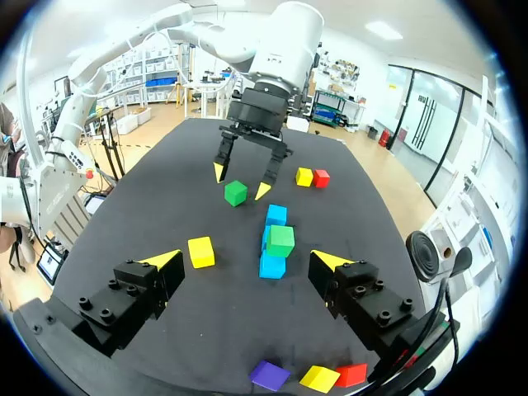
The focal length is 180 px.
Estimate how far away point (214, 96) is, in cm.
364.6
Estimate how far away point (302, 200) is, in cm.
35.1
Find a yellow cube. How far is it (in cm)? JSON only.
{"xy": [200, 247], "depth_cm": 20.9}
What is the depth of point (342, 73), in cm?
317.6
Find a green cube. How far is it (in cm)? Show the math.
Pixel: (281, 241)
Opposite edges: (266, 241), (294, 241)
Span in pixels = 294 − 266 = 28 px
Real span ≈ 3.3 cm
Distance from the camera = focal length × real span / span in pixels = 180 × 3.3 / 28 = 21.2 cm
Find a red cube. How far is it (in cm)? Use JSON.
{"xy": [322, 177], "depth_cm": 38.0}
